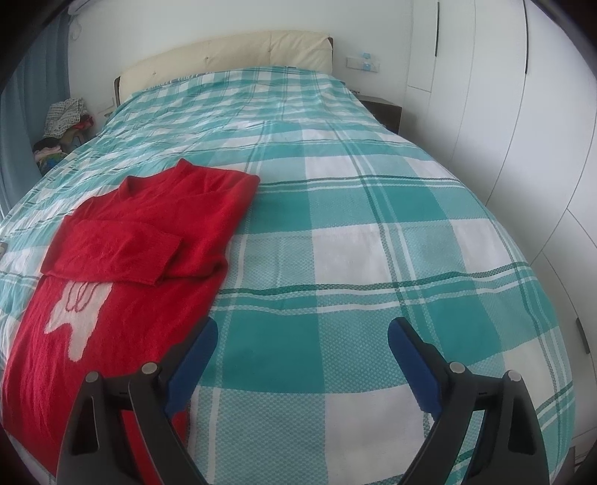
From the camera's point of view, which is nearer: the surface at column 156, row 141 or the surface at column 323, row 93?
The surface at column 156, row 141 is closest.
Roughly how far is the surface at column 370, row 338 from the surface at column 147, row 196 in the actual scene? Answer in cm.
My estimate is 36.3 cm.
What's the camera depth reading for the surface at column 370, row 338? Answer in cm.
Estimated at 16.8 cm.
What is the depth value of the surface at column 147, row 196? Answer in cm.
29.7 cm from the camera.
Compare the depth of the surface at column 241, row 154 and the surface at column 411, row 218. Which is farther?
Probably the surface at column 241, row 154.
